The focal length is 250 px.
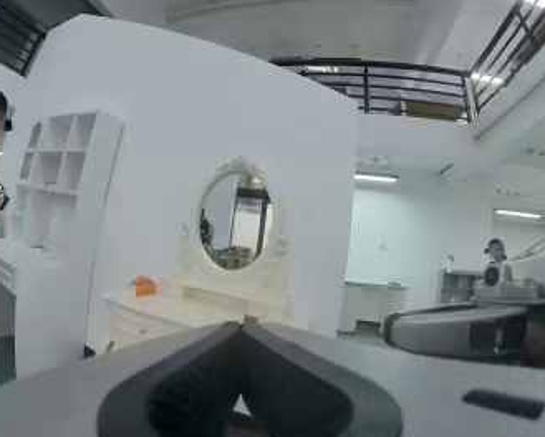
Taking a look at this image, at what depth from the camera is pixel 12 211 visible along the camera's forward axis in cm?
151.0

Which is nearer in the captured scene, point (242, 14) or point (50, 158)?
point (50, 158)

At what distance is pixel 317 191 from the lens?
1.361 metres

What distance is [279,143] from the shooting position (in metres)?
1.427

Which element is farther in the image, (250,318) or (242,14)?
(242,14)

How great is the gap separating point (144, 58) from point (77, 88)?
2.753 feet

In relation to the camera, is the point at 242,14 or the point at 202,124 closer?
the point at 202,124

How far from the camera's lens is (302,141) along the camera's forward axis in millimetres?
1410

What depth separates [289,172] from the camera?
4.576 feet

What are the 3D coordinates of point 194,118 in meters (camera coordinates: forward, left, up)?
(1.540, 0.512, 0.673)

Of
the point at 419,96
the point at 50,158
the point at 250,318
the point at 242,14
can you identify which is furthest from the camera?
the point at 242,14

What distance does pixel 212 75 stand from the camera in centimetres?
157.4

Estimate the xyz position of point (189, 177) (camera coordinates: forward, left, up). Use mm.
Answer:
(1481, 512, 253)

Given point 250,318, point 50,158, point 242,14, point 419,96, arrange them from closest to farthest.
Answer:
point 250,318
point 50,158
point 419,96
point 242,14

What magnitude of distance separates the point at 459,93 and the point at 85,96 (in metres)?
4.637

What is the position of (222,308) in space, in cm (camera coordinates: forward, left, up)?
(120.9, 24.3, -45.9)

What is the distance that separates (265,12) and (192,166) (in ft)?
16.129

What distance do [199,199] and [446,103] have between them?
11.763 feet

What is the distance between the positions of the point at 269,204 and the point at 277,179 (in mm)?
149

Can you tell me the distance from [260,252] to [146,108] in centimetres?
136.5

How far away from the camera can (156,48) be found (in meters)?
1.718

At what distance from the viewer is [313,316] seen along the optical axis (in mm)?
1270

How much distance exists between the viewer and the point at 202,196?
4.710 feet
